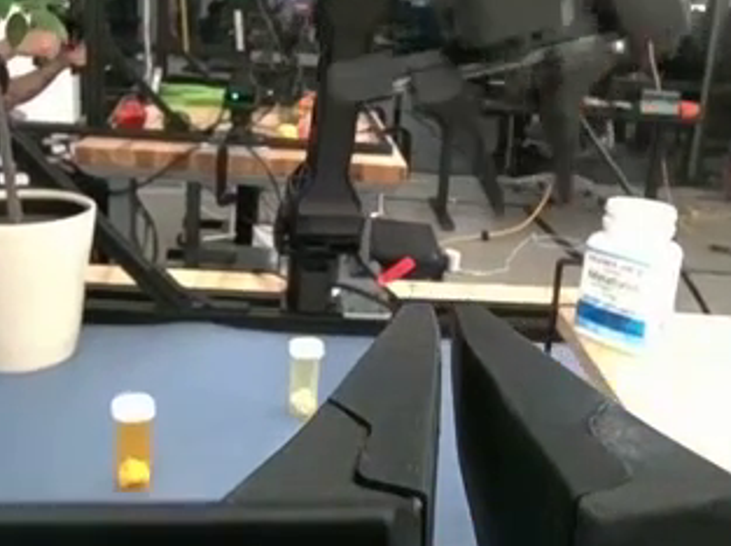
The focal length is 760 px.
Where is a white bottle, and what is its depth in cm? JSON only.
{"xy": [634, 255], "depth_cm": 42.4}
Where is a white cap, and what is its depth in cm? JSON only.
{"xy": [136, 407], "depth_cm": 50.4}
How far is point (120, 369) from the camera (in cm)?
67.5
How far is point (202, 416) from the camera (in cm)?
60.8
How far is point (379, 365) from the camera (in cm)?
8.4
